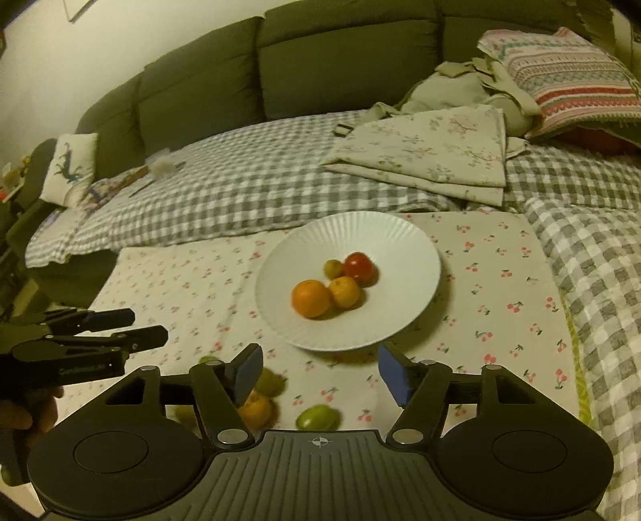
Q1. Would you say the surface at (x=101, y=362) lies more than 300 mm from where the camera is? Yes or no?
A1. No.

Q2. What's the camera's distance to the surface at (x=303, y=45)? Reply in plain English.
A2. Maybe 710 mm.

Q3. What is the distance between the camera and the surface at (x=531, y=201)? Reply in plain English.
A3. I'd estimate 334 mm.

